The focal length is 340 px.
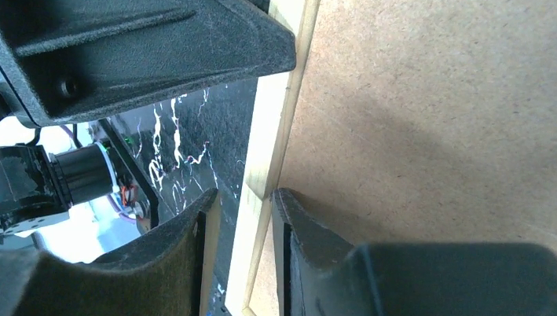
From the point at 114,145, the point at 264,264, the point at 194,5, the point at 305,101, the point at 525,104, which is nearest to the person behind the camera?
the point at 525,104

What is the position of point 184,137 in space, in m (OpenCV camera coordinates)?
(-0.064, -0.014, 0.228)

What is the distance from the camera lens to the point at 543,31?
0.070 meters

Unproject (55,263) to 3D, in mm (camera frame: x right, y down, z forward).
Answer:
(-26, 12, 38)

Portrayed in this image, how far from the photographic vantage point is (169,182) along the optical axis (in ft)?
0.916

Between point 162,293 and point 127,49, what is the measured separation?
0.244ft

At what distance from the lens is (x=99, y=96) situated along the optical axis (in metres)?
0.108

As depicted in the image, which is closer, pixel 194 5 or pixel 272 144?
pixel 194 5

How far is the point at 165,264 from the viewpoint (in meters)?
0.071

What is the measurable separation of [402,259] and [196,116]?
7.23 inches

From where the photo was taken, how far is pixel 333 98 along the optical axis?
11.6 centimetres

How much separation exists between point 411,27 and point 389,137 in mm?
31

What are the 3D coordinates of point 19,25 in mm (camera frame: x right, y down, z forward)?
(-71, -36, 89)

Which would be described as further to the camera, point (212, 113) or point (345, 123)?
point (212, 113)

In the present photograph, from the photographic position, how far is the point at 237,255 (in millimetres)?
196

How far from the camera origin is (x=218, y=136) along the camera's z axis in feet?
0.628

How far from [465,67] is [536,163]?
1.06 inches

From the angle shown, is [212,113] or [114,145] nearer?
[212,113]

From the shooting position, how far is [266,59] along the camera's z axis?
110 mm

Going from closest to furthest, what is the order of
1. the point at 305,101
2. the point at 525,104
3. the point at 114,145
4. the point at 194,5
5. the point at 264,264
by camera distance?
the point at 525,104 < the point at 194,5 < the point at 305,101 < the point at 264,264 < the point at 114,145

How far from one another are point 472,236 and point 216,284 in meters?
0.215

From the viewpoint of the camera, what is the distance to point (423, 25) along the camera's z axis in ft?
0.283

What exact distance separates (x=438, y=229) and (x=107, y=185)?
1.198 ft
